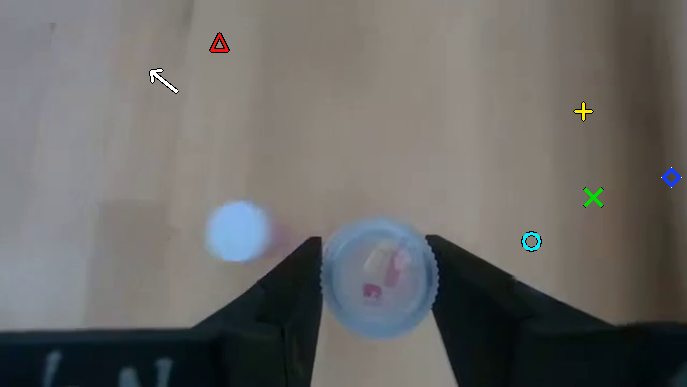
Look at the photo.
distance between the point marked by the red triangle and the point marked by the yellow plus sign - 24 centimeters.
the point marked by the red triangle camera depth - 23 centimeters.
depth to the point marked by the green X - 21 centimeters.
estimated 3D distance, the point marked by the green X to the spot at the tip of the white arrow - 29 centimeters.
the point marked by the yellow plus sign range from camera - 22 centimeters.
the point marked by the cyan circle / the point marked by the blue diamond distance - 8 centimeters.
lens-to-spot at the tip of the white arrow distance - 23 centimeters.
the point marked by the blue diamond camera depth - 18 centimeters.
